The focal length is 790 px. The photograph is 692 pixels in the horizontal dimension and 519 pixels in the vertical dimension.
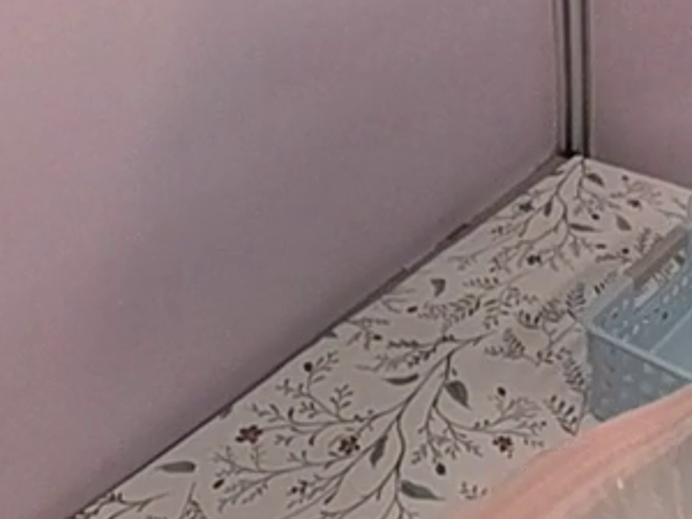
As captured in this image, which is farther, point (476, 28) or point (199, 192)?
point (476, 28)

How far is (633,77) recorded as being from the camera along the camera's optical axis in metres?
0.798

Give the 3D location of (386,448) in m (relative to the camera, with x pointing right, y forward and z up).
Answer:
(0.028, 0.529, -0.130)

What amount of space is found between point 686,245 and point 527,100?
0.972ft

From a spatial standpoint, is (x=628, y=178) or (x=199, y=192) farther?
(x=628, y=178)

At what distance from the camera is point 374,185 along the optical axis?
666 millimetres

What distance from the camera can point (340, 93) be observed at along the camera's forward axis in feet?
1.978

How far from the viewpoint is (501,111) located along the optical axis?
774mm

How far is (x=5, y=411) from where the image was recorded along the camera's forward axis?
466 millimetres

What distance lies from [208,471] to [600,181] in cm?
50.2

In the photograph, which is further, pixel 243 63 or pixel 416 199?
pixel 416 199

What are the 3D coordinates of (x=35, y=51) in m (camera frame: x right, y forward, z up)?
(-0.176, 0.413, 0.118)

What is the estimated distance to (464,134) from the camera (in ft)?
2.433

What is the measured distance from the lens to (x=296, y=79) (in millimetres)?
565

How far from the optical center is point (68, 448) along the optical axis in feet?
1.675

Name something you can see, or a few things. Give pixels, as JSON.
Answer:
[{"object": "pink zipper", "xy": [559, 494]}]

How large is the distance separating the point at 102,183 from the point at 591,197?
49.6 centimetres

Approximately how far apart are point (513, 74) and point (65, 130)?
480 millimetres
